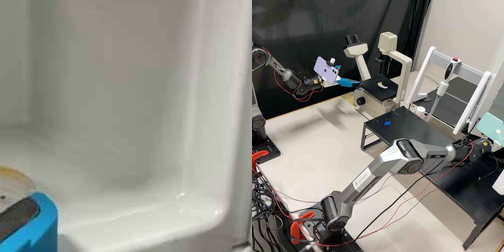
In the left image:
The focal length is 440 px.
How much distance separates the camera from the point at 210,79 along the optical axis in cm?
23.2

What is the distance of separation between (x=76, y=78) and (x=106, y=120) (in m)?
0.051

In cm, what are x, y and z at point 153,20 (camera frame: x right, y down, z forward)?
(1.6, -6.1, 26.5)

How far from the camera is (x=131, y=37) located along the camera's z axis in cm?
28.4

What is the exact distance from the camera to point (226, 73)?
223mm

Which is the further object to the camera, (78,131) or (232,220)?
(78,131)

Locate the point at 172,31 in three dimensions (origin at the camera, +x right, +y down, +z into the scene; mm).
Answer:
(26, -52, 254)

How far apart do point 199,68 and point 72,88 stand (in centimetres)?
13.9

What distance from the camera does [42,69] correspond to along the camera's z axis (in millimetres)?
386

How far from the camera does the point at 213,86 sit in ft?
0.760

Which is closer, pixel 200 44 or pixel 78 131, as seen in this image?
pixel 200 44

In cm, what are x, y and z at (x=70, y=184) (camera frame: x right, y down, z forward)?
(-3.6, 3.9, 28.7)

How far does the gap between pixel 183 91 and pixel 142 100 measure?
0.124 ft

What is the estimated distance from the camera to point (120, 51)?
29.5 centimetres

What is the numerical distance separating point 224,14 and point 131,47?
0.077 meters

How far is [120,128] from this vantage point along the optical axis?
0.303 metres

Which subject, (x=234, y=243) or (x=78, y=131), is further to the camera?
(x=78, y=131)

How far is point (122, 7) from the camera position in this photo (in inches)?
11.38

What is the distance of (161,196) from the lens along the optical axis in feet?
0.865

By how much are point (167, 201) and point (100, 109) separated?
9.5 centimetres

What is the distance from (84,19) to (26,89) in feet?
0.356
